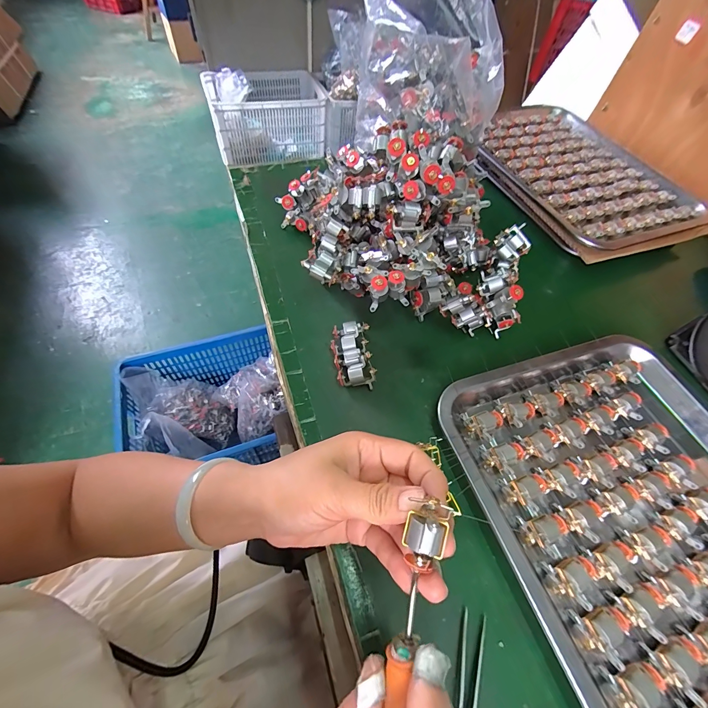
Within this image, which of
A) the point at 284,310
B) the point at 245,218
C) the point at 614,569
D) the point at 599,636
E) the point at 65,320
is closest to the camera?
the point at 599,636

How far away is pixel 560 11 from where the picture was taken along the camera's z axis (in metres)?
1.860

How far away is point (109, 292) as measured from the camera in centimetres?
130.3

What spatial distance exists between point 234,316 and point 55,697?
4.129 feet

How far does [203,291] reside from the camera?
1.332 meters

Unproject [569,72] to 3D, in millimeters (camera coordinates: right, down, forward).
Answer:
(484, -632, 745)

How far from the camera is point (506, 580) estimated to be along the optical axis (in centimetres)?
23.6

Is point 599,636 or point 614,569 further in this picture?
point 614,569

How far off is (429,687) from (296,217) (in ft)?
1.375

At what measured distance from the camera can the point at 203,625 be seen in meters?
0.307

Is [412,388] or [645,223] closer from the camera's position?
[412,388]

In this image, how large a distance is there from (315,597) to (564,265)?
494 millimetres

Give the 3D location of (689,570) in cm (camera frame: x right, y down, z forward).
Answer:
(24.3, 15.6, 24.0)

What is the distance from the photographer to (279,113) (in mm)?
1689

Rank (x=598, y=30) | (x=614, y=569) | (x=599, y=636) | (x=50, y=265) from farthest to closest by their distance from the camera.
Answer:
(x=50, y=265), (x=598, y=30), (x=614, y=569), (x=599, y=636)

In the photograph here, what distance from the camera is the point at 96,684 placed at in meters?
0.178

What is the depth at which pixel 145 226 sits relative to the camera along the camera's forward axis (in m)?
1.482

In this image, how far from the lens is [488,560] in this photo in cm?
24.1

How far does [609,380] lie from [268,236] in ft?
1.320

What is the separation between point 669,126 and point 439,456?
26.17 inches

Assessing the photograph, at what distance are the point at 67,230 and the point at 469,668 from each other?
191.9 centimetres

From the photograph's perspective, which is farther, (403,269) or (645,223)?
(645,223)

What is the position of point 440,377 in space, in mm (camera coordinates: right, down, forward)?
(86, 24, 328)
